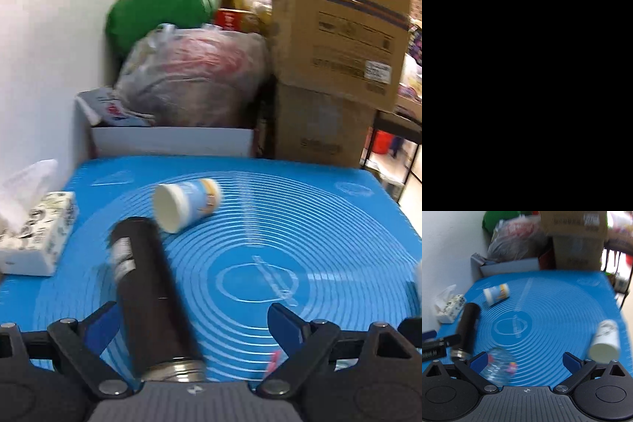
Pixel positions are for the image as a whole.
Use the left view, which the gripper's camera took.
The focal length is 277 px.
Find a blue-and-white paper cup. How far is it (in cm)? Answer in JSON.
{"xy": [184, 207], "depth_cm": 36.1}
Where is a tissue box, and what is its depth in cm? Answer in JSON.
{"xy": [34, 231], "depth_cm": 31.4}
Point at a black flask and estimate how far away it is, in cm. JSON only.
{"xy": [150, 290], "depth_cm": 24.2}
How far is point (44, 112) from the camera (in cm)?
41.1
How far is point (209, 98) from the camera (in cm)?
55.2
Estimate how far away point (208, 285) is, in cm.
32.7
